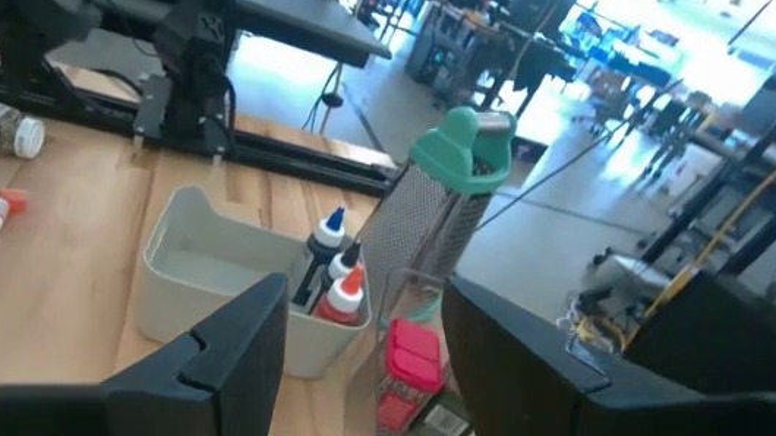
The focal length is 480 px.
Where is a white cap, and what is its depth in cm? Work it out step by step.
Position in the image: (30, 135)
Edge pixels: (25, 157), (34, 118)
Size in pixels = √((34 − 25)² + (157 − 118)²) = 40 px
Real size ≈ 4.4 cm
Depth = focal length × real size ÷ size in pixels = 480 × 4.4 ÷ 40 = 52.8 cm
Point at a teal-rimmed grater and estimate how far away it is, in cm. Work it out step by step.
Position in the image: (416, 231)
Edge pixels: (375, 308), (485, 113)
Size in pixels = √((485 − 375)² + (308 − 113)²) = 224 px
Real size ≈ 23.4 cm
Depth = focal length × real size ÷ size in pixels = 480 × 23.4 ÷ 224 = 50.1 cm
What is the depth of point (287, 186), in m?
0.706
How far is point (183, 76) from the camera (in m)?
0.620
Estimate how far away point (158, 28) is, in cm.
60.4
